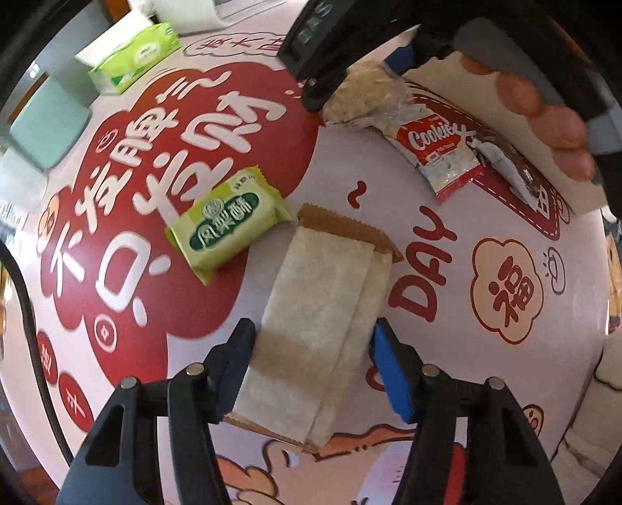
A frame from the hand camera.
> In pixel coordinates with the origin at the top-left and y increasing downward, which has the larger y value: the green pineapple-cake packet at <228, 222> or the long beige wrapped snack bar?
the long beige wrapped snack bar
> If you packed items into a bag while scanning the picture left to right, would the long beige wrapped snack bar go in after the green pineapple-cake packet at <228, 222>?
yes
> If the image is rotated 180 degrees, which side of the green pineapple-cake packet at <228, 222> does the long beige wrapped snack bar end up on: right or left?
left
